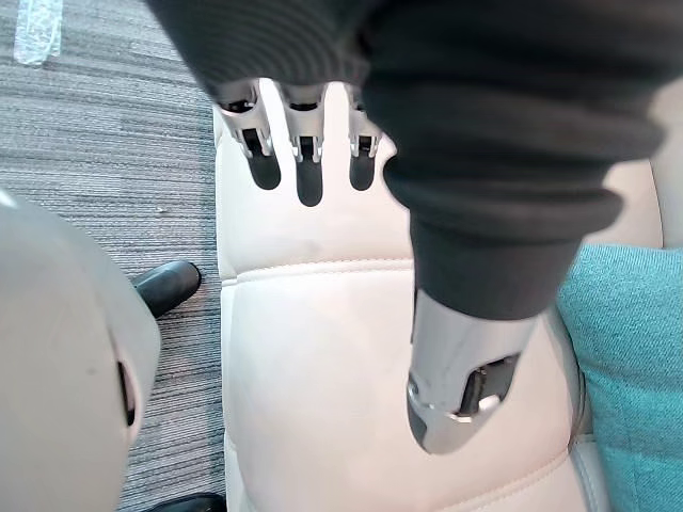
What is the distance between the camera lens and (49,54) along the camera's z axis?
1.874 feet

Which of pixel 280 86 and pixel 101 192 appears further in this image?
pixel 101 192

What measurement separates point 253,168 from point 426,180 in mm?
127

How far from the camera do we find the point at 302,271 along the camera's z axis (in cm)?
26.2

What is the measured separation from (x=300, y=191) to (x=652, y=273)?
0.315m

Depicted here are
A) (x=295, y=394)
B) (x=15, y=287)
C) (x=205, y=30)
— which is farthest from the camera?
(x=295, y=394)

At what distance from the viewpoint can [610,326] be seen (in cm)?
29.4

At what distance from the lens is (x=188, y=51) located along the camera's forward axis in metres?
0.068

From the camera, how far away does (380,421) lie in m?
0.233

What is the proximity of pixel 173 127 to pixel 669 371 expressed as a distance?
0.795m

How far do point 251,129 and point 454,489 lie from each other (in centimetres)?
27.3

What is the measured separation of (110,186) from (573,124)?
0.713 metres

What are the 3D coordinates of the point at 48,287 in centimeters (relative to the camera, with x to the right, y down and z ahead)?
(-11.7, 0.9, 12.5)

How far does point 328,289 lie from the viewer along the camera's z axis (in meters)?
0.251

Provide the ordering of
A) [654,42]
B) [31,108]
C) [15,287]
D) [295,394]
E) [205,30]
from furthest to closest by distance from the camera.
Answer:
[31,108]
[295,394]
[15,287]
[205,30]
[654,42]

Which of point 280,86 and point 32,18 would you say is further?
point 32,18

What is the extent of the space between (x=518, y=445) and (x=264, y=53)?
0.324 meters

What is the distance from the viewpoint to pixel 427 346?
0.226 feet

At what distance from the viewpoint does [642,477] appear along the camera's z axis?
29.5cm

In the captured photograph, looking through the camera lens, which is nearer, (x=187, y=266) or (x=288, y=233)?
(x=288, y=233)

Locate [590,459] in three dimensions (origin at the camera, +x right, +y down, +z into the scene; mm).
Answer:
(231, 188, 312)

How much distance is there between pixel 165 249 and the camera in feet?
1.957

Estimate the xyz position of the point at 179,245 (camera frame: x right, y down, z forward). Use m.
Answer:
(-0.320, -0.035, 0.607)
